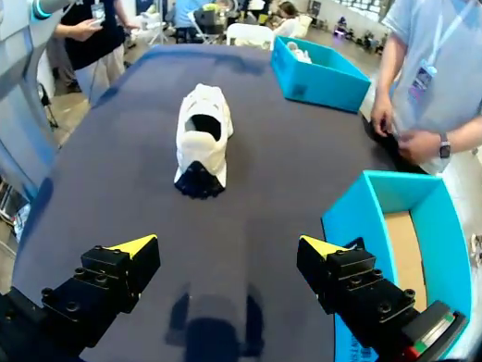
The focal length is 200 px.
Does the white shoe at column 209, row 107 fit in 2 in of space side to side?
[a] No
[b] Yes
a
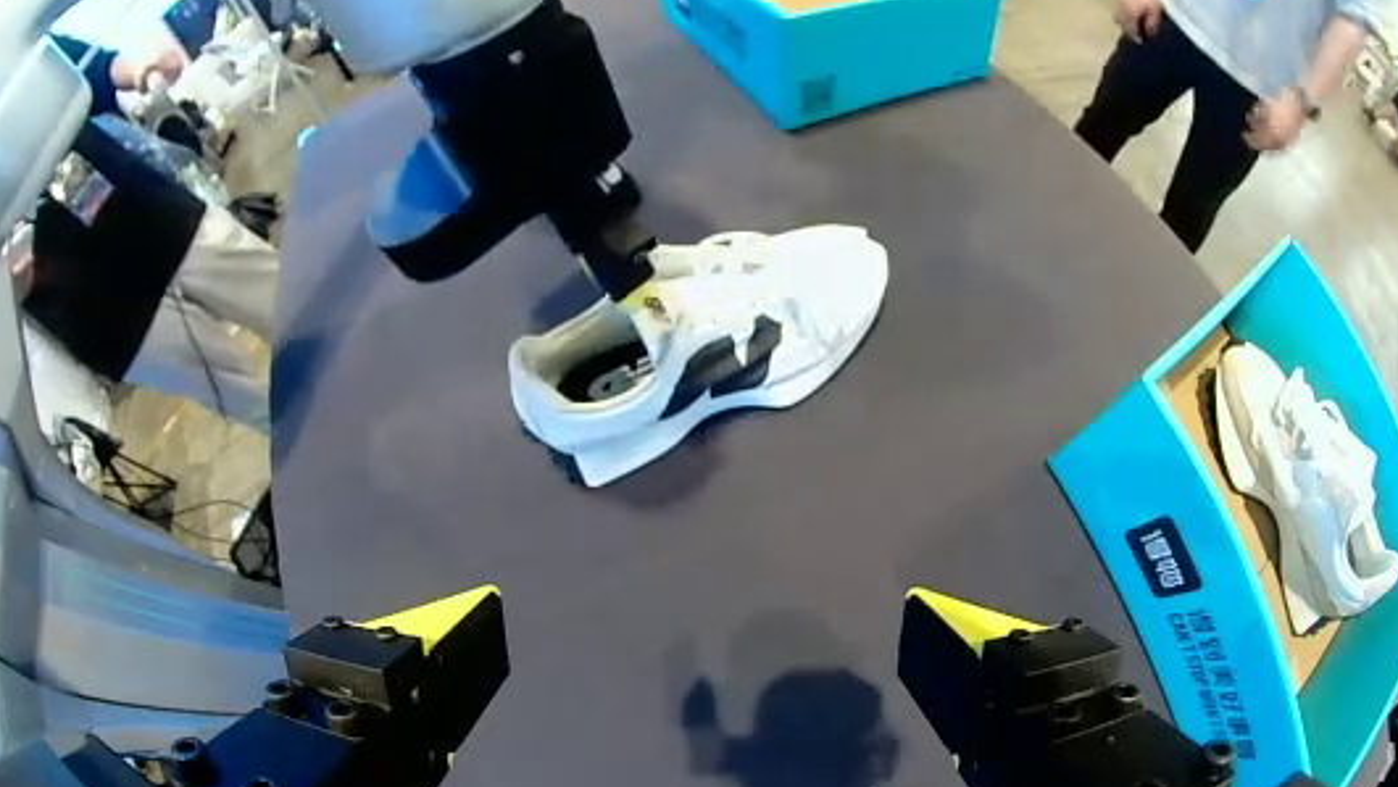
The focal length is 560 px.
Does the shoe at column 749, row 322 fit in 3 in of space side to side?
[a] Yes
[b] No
b
